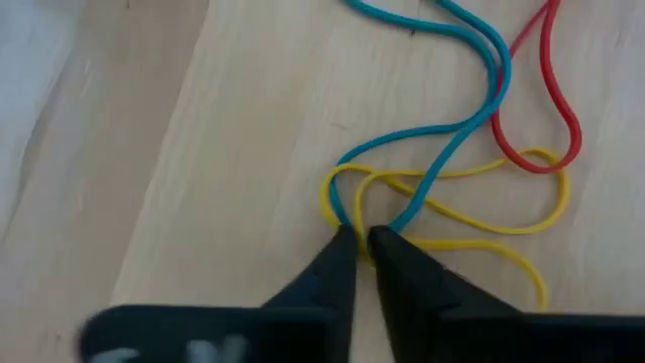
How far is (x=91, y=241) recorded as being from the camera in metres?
0.103

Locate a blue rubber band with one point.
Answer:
(463, 131)

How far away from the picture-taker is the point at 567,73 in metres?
0.093

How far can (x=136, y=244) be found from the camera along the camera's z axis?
0.102 meters

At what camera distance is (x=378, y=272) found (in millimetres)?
94

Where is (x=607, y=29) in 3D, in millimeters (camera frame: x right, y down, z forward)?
(81, -45, 93)

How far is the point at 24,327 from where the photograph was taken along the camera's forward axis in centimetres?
10.4

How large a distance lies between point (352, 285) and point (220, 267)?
4.8 centimetres

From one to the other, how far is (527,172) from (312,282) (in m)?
0.070

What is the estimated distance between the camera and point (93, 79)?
0.345 ft

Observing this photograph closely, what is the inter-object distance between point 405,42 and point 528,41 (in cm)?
3.6

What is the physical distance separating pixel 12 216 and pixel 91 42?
62mm

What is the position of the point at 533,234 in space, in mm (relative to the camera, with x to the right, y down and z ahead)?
(59, 14, 91)

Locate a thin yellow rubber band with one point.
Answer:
(456, 215)

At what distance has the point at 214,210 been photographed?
0.100 m

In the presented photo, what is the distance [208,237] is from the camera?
0.100 metres

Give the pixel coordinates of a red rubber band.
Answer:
(555, 95)
